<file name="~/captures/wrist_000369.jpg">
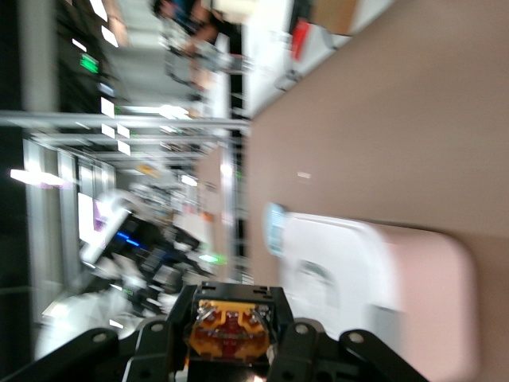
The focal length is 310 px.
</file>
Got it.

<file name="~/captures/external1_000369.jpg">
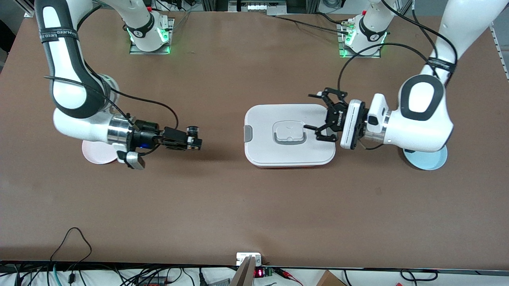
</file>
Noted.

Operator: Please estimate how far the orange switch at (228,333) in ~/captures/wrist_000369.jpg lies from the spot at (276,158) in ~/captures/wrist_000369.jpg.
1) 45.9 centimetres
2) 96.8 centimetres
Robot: 2)
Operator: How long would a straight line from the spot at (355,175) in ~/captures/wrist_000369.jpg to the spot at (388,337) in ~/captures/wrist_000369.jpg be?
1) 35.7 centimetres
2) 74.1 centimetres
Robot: 1)
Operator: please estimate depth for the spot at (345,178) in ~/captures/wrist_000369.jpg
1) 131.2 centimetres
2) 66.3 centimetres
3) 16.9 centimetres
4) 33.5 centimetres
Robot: 2)
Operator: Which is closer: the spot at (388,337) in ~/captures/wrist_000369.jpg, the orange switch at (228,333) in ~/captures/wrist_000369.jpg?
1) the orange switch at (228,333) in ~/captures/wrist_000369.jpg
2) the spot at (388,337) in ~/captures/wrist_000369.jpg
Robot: 1)
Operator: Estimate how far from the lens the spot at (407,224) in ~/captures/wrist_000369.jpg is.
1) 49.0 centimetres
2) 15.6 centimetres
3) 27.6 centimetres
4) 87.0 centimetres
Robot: 1)
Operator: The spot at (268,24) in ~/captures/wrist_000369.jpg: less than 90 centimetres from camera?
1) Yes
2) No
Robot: 2)
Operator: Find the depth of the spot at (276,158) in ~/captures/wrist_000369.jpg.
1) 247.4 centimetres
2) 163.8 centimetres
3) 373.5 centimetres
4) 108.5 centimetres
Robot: 4)
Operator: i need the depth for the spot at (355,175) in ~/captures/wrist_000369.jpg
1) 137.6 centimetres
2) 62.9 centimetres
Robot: 2)
